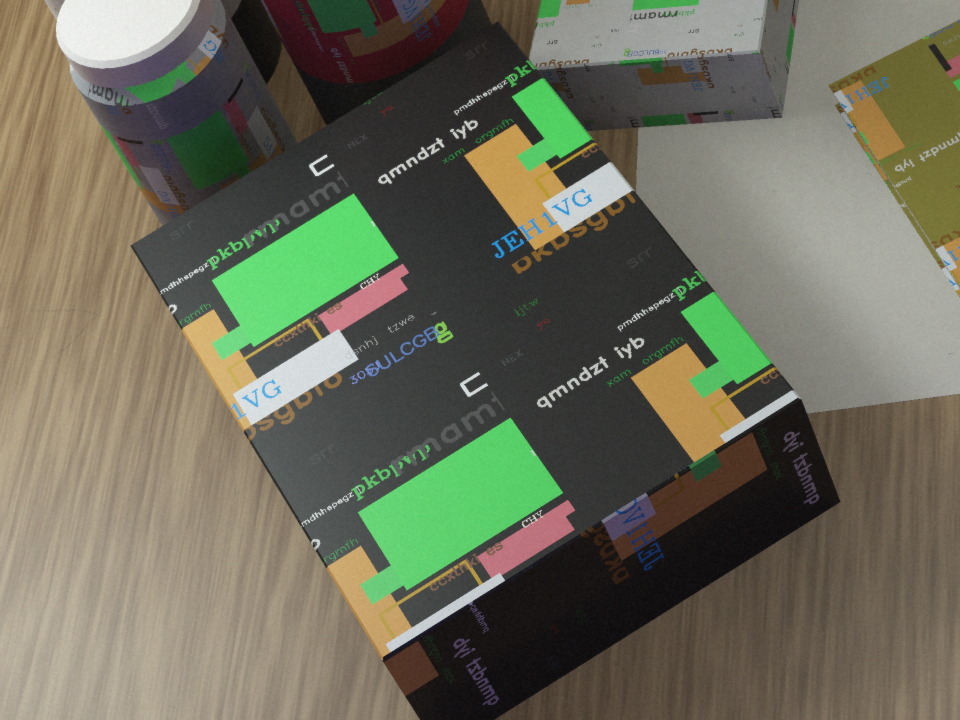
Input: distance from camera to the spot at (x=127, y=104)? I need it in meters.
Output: approx. 1.105 metres
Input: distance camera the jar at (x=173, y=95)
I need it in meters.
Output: approx. 1.103 metres
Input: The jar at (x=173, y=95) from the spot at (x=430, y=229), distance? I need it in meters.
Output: approx. 0.114 metres
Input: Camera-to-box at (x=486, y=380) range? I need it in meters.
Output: approx. 1.014 metres
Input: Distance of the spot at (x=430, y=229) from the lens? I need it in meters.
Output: approx. 1.061 metres
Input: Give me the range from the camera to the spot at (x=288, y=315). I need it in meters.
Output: approx. 1.057 metres
